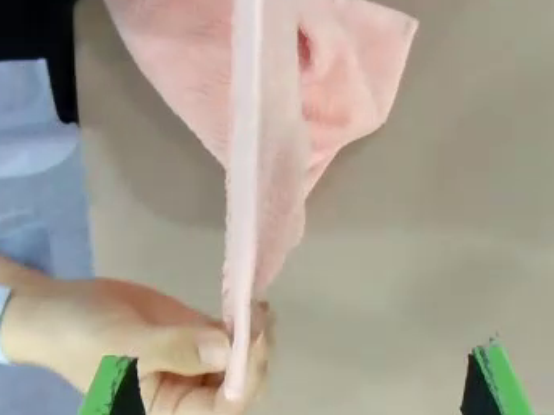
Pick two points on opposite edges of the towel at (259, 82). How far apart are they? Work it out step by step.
Real size ≈ 24.1 cm
Endpoints: (173, 110), (412, 35)
Apparent size = √((412 - 173)² + (110 - 35)²) = 250 px
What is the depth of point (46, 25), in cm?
58.0
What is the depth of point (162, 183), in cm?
62.9
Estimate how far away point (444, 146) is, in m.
0.558
